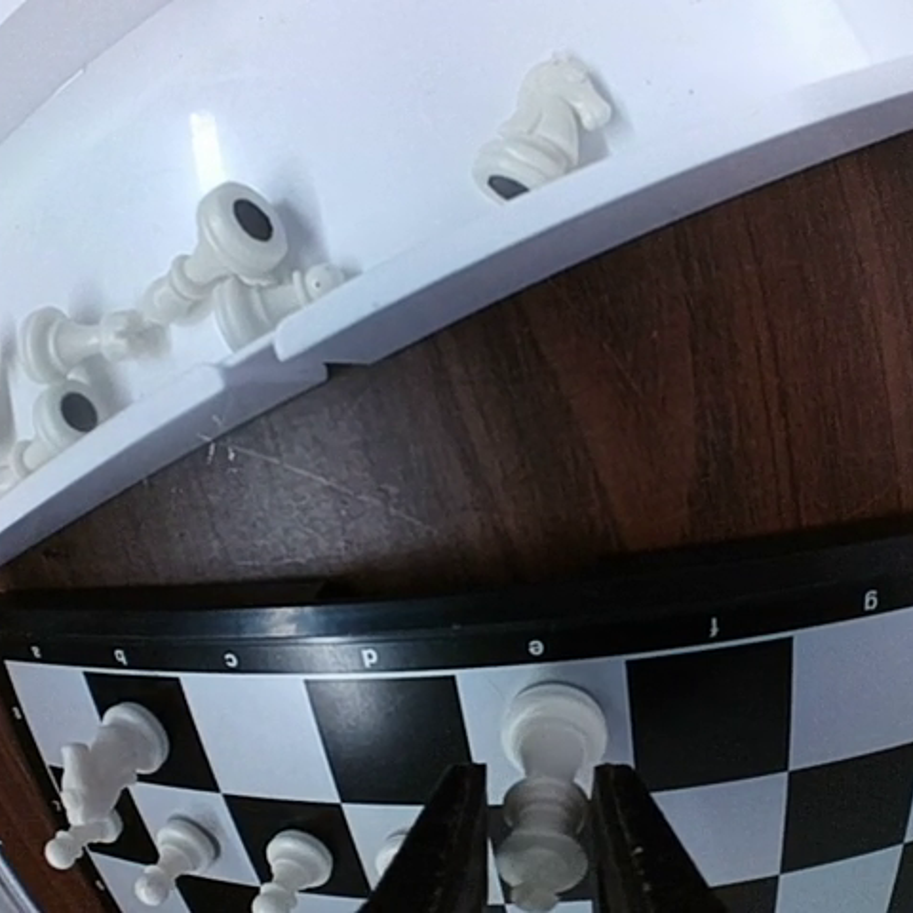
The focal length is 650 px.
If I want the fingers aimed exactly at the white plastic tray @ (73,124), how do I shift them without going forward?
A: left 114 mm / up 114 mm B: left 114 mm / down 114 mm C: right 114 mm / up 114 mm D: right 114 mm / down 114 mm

A

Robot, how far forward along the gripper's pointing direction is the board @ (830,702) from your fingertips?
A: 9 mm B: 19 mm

B

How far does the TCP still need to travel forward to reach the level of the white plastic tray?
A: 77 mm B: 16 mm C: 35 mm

A

